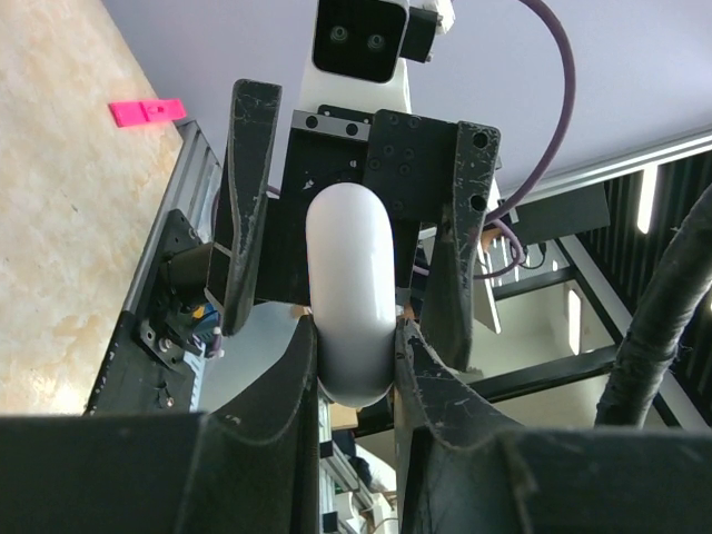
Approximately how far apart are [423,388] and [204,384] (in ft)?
1.588

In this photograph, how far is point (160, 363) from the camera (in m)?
0.453

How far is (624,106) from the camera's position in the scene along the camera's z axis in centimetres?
76.9

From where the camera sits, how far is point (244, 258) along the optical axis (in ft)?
0.567

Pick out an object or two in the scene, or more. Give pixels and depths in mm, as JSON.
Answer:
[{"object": "charging case", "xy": [350, 261], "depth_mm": 128}]

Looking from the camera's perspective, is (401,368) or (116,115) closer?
(401,368)

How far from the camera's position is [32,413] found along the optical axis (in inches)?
12.16

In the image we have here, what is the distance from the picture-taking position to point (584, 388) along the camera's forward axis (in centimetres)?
431.7

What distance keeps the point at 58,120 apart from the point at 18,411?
0.826 feet

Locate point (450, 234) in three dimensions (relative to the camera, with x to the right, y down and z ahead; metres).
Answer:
(0.041, -0.014, 0.208)

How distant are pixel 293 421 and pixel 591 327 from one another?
16.526ft

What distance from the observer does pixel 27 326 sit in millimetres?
324

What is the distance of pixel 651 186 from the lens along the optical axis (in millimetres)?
3490

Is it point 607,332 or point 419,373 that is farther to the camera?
point 607,332

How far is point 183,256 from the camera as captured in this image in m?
0.500

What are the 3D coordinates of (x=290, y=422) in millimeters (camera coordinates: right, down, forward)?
(-10, 24, 75)

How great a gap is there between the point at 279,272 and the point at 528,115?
2.153ft

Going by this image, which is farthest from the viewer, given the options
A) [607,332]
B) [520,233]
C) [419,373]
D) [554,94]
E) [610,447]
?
[607,332]
